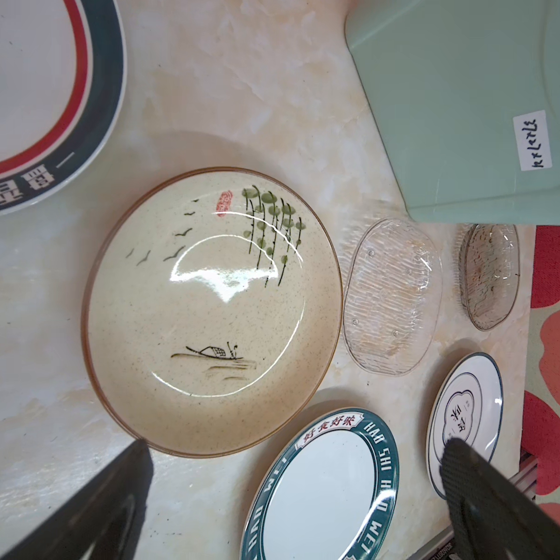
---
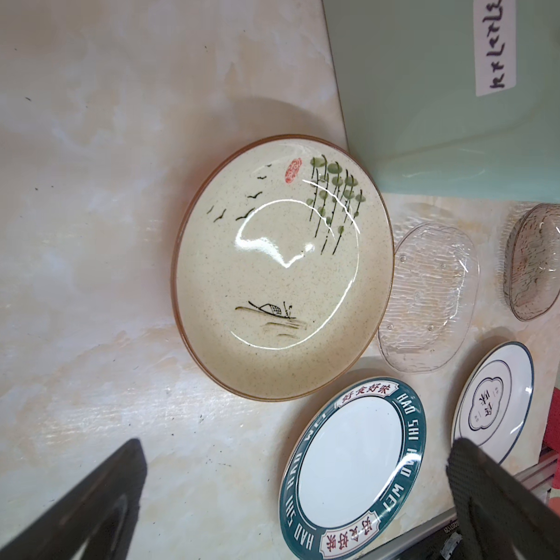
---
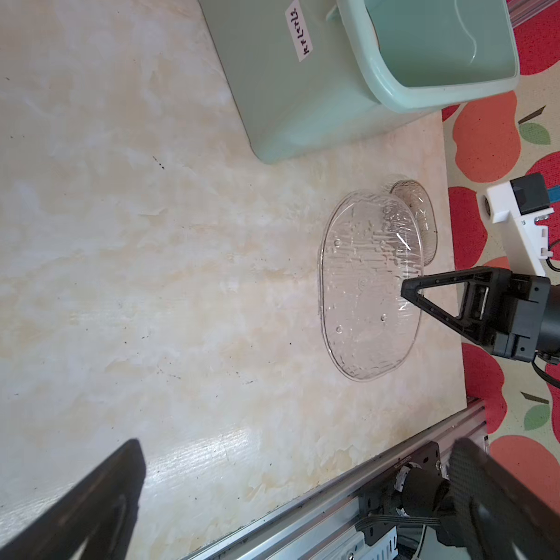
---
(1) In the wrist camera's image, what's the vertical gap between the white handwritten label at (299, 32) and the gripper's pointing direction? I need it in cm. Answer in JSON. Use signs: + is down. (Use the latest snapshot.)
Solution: {"down_cm": -14}
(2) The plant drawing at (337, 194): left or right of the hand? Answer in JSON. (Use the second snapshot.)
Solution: {"result": "right"}
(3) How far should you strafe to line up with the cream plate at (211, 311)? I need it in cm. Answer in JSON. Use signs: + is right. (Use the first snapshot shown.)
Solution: {"right_cm": -6}
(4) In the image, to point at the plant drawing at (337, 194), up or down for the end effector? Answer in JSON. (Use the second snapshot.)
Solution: {"result": "up"}
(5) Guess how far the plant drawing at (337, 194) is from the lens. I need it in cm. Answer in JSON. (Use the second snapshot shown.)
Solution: {"result_cm": 25}
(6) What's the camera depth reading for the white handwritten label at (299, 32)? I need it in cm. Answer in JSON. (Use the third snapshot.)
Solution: {"result_cm": 26}
